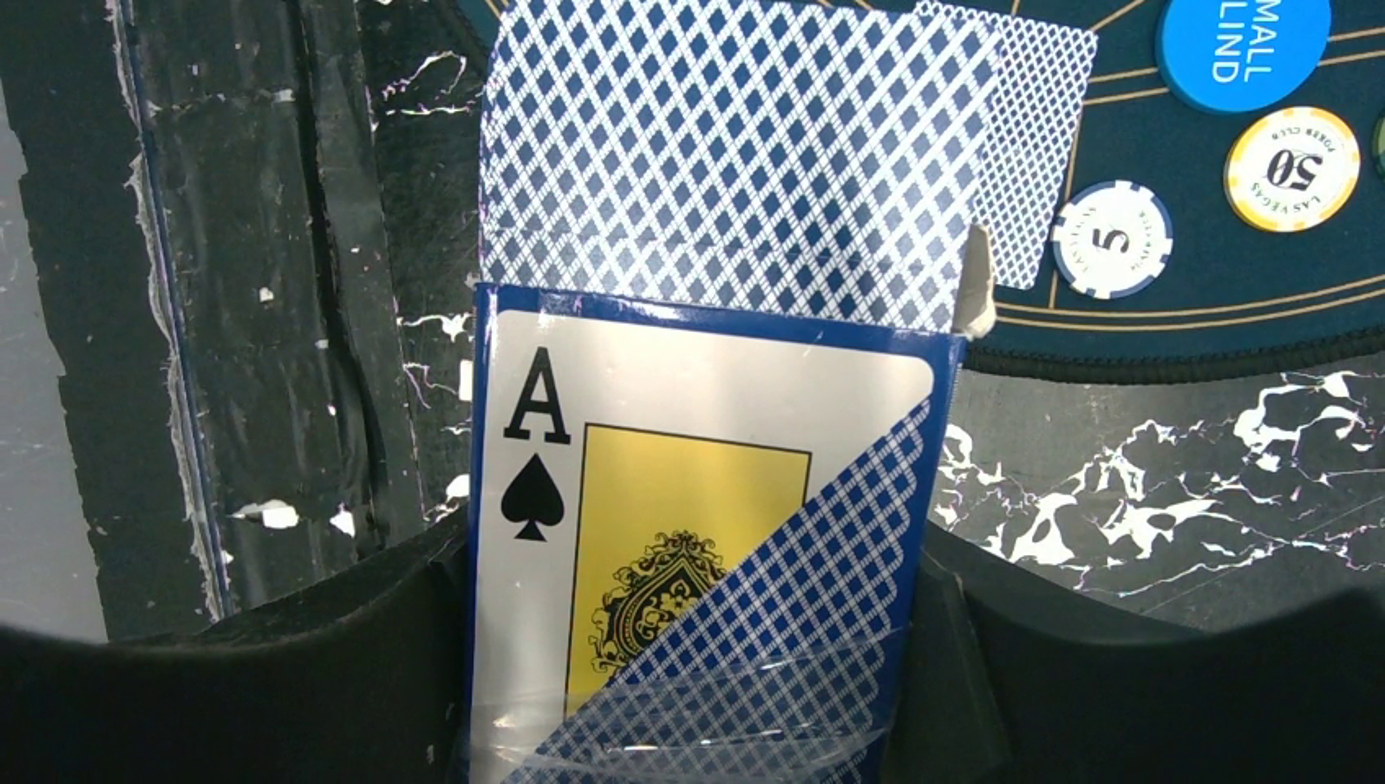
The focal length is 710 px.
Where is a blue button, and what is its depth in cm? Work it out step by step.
Location: (1245, 44)
Endpoints: (1158, 56), (1322, 56)
Apparent size = 1322 - 1158 = 164 px
True size ≈ 5.0 cm
Depth = focal length × true size / apparent size = 710 × 5.0 / 164 = 21.6 cm
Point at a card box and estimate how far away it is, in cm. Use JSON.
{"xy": [686, 539], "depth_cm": 9.5}
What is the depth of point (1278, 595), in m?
0.26
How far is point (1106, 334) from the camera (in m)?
0.25
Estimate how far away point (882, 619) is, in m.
0.10
